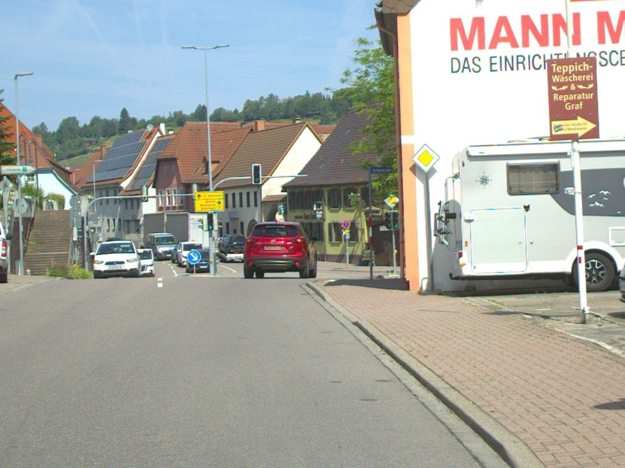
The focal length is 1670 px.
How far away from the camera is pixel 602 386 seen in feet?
45.0

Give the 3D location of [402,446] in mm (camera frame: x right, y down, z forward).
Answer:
(622, 1466, 11592)

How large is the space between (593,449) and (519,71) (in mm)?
22892

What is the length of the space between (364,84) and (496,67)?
25.9 m

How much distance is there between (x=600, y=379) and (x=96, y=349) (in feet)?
25.6

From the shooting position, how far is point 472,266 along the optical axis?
2988 centimetres

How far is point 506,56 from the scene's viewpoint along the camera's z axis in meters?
33.2

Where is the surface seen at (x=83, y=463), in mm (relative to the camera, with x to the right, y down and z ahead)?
(-1478, 1476, 10799)

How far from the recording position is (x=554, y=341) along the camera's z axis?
17.8 m

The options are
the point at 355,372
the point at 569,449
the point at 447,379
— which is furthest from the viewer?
the point at 355,372

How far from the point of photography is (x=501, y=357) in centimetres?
1692

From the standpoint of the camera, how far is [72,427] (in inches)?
491

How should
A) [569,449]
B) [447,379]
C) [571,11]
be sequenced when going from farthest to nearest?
[571,11]
[447,379]
[569,449]

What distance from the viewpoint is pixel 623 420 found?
1178cm

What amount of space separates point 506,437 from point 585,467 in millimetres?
1288

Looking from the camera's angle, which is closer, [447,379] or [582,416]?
[582,416]

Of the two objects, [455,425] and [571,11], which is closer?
[455,425]

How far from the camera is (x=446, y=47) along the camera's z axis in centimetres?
3384

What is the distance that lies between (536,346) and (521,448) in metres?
6.67

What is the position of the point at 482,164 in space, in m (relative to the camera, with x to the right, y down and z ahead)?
(3.11, -1.27, 30.79)

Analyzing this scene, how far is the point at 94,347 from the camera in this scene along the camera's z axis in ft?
65.4

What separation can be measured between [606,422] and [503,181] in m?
19.3

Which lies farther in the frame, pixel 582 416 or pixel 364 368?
pixel 364 368
